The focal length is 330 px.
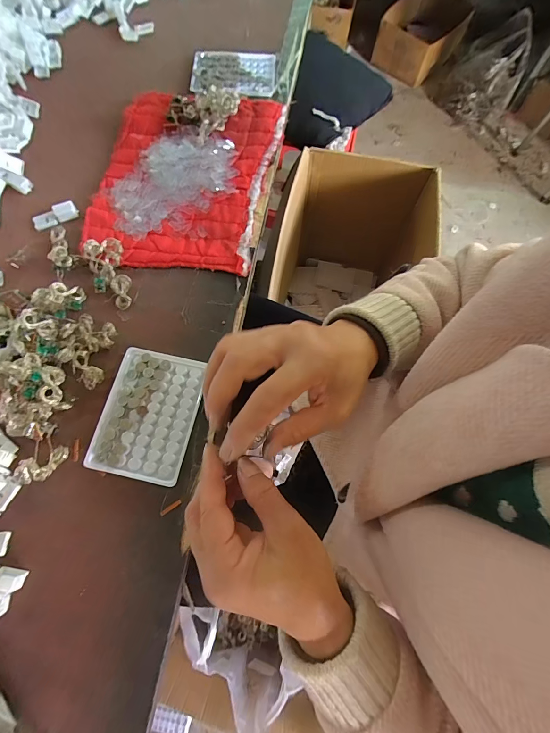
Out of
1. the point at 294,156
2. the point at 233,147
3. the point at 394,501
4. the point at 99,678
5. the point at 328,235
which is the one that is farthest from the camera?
the point at 294,156

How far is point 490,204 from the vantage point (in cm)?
139.2

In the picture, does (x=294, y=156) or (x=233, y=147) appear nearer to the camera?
(x=233, y=147)

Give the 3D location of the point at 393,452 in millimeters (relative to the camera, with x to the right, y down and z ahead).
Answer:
(83, 60, 230)

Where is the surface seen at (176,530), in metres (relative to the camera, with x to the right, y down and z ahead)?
(-0.096, 0.160, 0.319)

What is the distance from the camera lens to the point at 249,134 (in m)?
0.485

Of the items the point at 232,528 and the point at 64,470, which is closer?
the point at 232,528

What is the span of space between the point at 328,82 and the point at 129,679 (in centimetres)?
110.3

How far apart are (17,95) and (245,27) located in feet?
1.304

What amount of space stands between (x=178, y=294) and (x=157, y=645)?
0.351m

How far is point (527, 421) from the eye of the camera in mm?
167

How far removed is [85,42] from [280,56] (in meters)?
0.334

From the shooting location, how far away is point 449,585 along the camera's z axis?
0.200 m

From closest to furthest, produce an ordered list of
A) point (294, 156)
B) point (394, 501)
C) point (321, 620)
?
point (321, 620) < point (394, 501) < point (294, 156)

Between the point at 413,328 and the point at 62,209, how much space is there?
1.497ft

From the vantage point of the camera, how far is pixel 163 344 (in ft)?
1.249

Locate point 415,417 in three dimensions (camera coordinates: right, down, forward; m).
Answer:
(0.098, 0.036, 0.227)

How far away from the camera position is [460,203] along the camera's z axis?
1377mm

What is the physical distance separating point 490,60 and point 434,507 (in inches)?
83.67

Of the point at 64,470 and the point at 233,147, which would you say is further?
the point at 233,147

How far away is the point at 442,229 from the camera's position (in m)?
1.359

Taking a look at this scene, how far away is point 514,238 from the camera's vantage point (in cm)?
138.0

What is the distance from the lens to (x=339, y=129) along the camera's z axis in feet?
2.666
